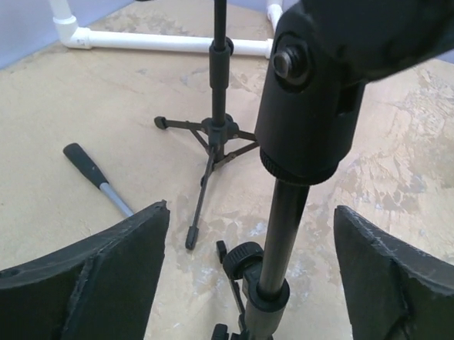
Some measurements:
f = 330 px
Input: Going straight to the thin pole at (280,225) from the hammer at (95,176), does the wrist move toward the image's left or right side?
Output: right
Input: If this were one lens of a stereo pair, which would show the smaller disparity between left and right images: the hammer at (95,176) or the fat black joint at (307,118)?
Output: the hammer
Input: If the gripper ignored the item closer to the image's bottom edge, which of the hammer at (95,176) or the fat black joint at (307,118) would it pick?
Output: the fat black joint
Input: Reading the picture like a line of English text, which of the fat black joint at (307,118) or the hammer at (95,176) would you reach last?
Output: the fat black joint
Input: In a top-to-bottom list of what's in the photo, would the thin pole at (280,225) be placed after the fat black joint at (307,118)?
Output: yes
